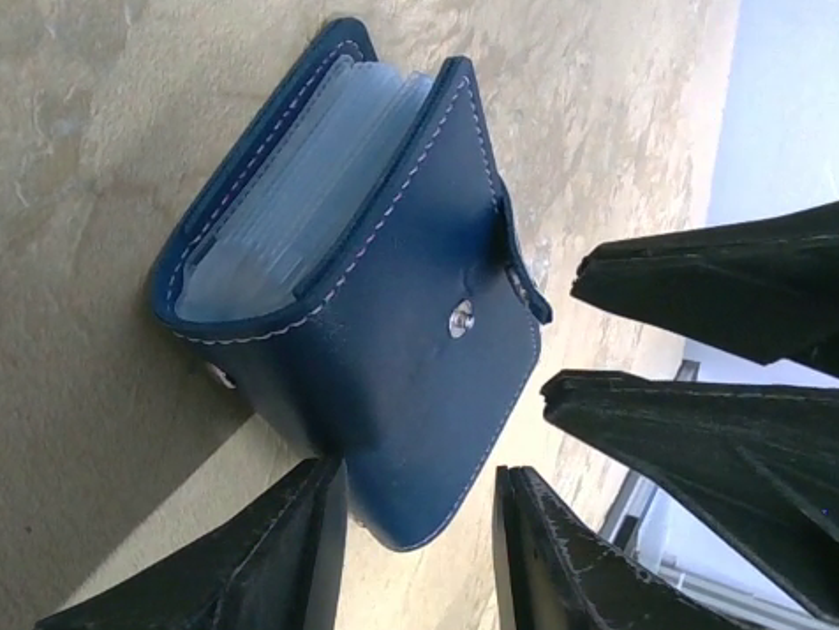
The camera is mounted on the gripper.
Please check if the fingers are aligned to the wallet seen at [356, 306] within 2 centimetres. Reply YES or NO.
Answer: NO
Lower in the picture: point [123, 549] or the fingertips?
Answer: point [123, 549]
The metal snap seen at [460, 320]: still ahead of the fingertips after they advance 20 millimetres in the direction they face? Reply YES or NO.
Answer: YES
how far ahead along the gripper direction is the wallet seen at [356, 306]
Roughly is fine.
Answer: 1 centimetre
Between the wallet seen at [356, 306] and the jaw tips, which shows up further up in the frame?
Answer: the wallet seen at [356, 306]
